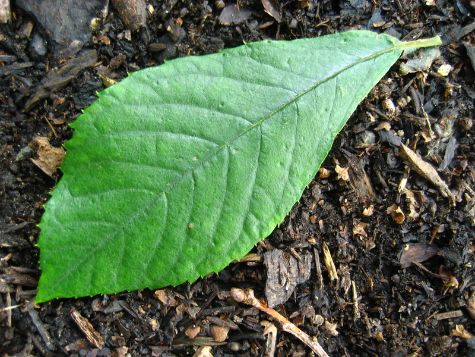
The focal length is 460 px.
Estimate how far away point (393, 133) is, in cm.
17.2
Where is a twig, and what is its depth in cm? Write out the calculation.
Position in the image: (87, 329)
Opposite edges: (71, 309), (103, 347)
Apparent size = sqrt((103 - 71)**2 + (347 - 309)**2) = 50 px
True size ~ 1.6 cm
Distance = focal length * true size / apparent size = 460 * 1.6 / 50 = 14.7 cm
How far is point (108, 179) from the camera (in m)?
0.144
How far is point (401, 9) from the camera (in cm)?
17.6
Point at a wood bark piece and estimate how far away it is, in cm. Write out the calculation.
Position in the image: (62, 76)
Opposite edges: (25, 105), (95, 51)
Apparent size = sqrt((95 - 25)**2 + (105 - 51)**2) = 88 px
True size ~ 3.1 cm
Distance = focal length * true size / apparent size = 460 * 3.1 / 88 = 16.2 cm
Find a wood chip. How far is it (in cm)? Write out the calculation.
Position in the image: (426, 171)
Opposite edges: (399, 146), (456, 200)
Apparent size = sqrt((456 - 399)**2 + (200 - 146)**2) = 79 px
True size ~ 2.9 cm
Distance = focal length * true size / apparent size = 460 * 2.9 / 79 = 16.9 cm
